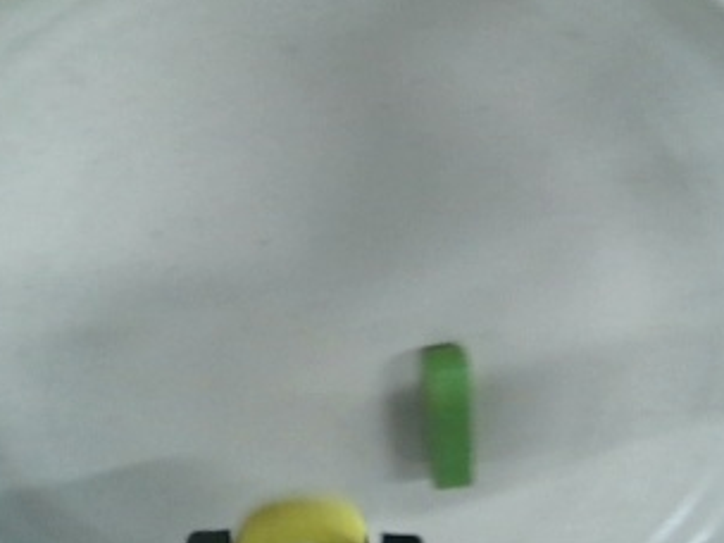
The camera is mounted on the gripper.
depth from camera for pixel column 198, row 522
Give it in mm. approx. 192 mm
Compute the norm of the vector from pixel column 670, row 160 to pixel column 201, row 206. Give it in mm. approx. 82 mm
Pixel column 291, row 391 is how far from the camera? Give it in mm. approx. 179 mm
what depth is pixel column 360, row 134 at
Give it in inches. approx. 6.2 in
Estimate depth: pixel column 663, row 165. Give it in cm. approx. 16.1 cm
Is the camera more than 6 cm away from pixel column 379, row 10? yes
